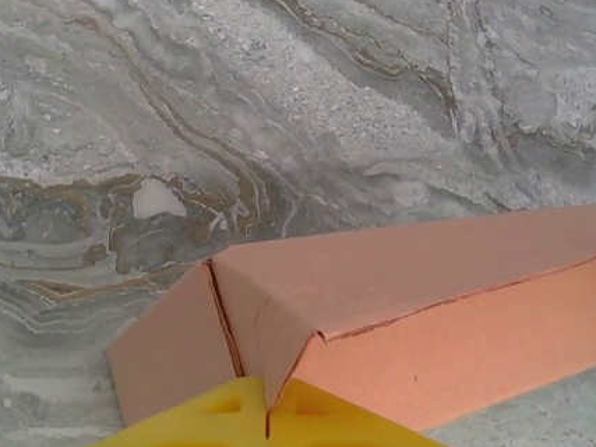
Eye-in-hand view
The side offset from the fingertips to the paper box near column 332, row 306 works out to 0.01m right.
